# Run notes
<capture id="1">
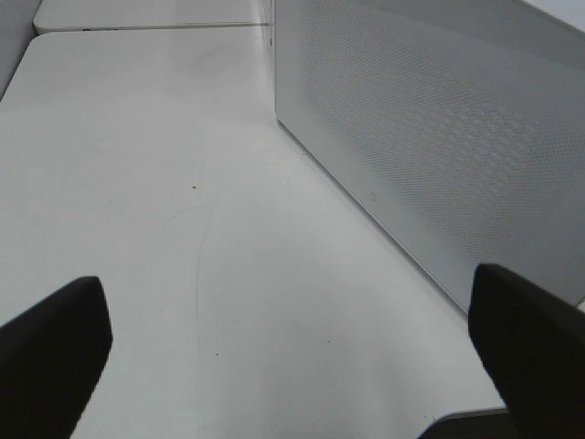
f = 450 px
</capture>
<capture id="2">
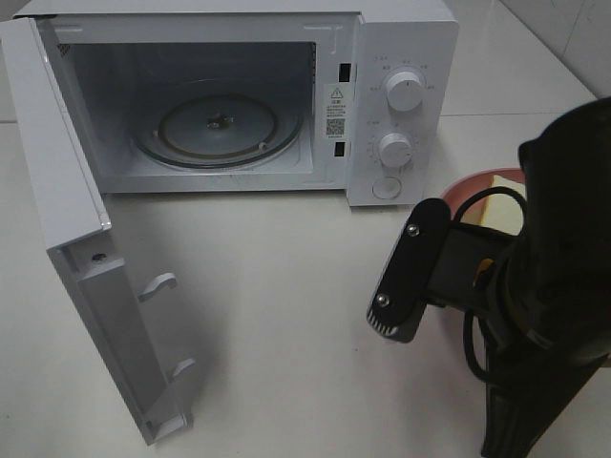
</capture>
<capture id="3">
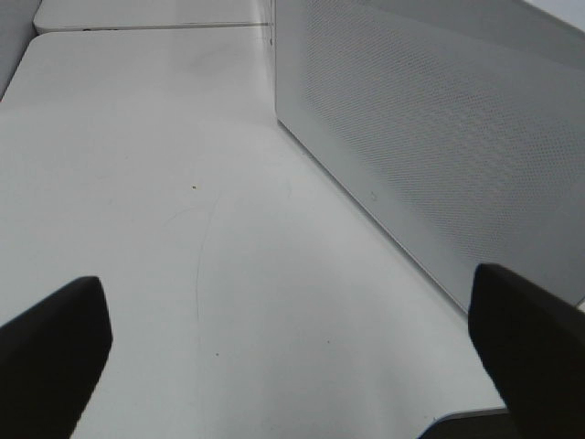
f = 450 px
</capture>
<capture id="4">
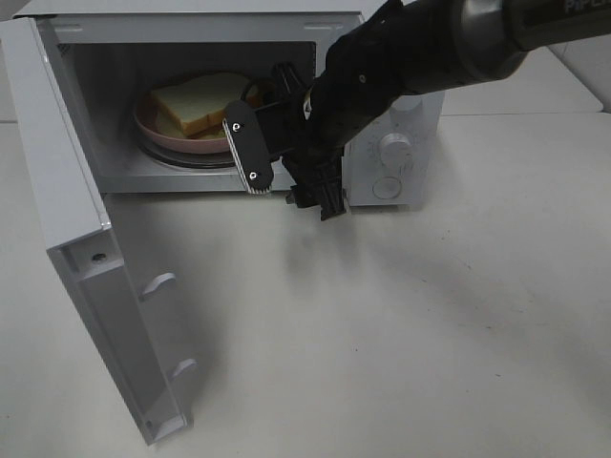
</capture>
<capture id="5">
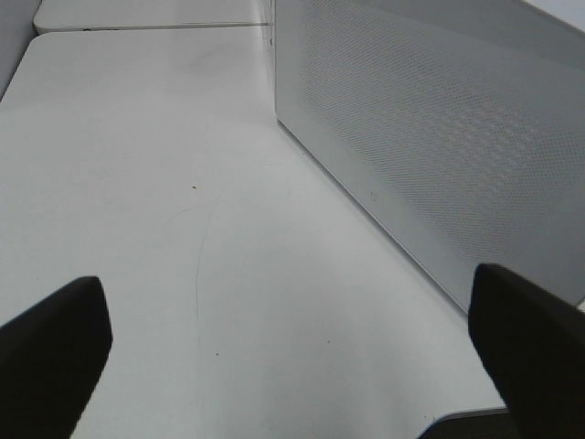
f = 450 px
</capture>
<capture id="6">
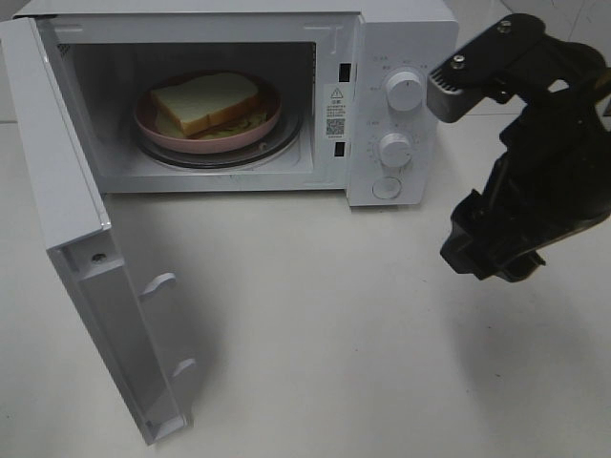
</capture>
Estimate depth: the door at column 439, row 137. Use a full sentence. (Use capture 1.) The depth of the door at column 439, row 137 is 319 mm.
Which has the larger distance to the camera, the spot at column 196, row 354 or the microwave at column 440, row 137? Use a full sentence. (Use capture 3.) Of the spot at column 196, row 354 and the microwave at column 440, row 137, the one with the larger depth is the spot at column 196, row 354.
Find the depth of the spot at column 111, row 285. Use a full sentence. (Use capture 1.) From the look of it, the spot at column 111, row 285 is 408 mm from the camera.
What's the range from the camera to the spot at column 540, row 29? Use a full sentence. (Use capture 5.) The camera is separated from the spot at column 540, row 29 by 226 mm.
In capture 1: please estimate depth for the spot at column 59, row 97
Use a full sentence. The camera sees the spot at column 59, row 97 at a depth of 586 mm.
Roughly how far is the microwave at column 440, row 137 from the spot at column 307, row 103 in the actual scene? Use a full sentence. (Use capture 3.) The microwave at column 440, row 137 and the spot at column 307, row 103 sit about 178 mm from each other.
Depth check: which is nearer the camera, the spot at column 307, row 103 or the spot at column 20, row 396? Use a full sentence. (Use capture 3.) Looking at the spot at column 307, row 103 and the spot at column 20, row 396, the camera sits closer to the spot at column 20, row 396.
